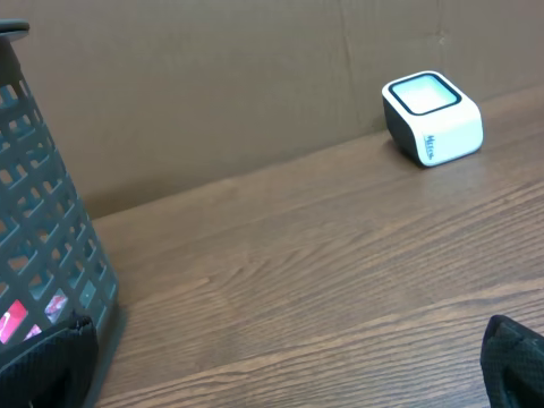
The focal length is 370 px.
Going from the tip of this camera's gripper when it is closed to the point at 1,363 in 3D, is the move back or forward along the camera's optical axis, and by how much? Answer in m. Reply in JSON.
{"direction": "back", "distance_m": 0.025}

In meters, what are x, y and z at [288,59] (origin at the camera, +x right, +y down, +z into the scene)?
(0.026, -0.222, 0.564)

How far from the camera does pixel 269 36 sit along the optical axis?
549 mm

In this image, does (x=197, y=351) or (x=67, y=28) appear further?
(x=67, y=28)

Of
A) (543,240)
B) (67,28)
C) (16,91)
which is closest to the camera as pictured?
(16,91)

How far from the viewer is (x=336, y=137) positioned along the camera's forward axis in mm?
624

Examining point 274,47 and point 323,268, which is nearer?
point 323,268

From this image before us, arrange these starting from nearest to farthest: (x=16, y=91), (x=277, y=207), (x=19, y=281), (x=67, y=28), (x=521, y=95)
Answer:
(x=19, y=281), (x=16, y=91), (x=277, y=207), (x=67, y=28), (x=521, y=95)

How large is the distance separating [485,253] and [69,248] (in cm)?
35.9

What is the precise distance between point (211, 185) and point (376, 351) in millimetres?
427

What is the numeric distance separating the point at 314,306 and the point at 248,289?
0.253ft

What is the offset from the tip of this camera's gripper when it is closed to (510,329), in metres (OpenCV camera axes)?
(0.050, -0.007, -0.017)

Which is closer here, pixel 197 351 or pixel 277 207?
pixel 197 351

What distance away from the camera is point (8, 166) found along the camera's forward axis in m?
0.255

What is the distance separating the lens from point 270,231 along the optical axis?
1.492ft

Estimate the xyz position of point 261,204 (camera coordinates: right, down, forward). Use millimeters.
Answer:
(-15, 1, 520)

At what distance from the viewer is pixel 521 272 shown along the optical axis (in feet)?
0.954

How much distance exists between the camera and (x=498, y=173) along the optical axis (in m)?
0.415

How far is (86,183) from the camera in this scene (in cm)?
65.0

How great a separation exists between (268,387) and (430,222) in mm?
229

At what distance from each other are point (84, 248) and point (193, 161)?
0.323m

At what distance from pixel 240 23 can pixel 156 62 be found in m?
0.140

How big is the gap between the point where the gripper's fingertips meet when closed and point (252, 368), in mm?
220

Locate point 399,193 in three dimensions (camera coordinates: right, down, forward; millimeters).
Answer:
(155, -13, 442)

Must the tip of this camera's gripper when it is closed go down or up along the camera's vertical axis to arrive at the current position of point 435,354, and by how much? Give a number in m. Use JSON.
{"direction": "down", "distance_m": 0.073}

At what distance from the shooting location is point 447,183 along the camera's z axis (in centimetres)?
43.1

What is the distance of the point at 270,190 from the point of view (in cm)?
54.6
